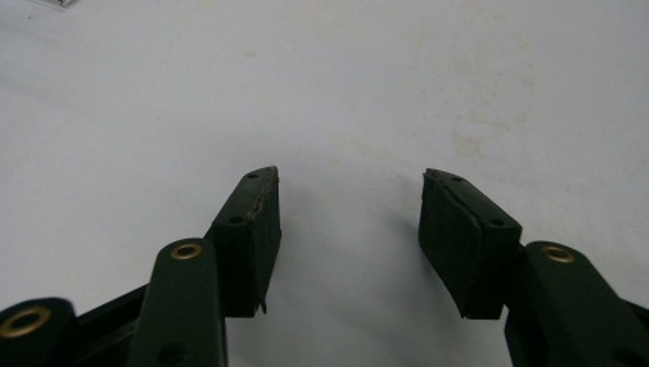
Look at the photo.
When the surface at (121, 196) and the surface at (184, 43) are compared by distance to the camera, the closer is the surface at (121, 196).
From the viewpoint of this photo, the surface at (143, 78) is 146 millimeters away.
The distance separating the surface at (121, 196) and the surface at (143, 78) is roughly 59 millimeters.
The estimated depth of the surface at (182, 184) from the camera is 121 millimeters.
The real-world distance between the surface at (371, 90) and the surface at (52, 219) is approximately 130 millimeters.
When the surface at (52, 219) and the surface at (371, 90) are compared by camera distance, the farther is the surface at (371, 90).
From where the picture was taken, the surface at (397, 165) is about 129 millimeters away.
